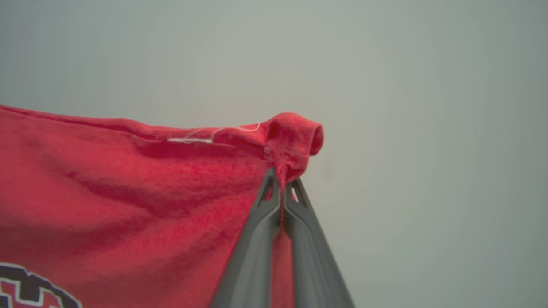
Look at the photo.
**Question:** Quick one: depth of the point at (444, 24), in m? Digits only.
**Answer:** 0.254

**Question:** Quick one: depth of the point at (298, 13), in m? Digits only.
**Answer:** 0.281

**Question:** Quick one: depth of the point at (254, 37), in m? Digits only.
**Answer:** 0.296

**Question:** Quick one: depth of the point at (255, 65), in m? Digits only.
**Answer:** 0.302

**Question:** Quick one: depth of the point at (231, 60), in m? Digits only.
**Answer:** 0.306

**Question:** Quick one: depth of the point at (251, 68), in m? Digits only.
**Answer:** 0.303

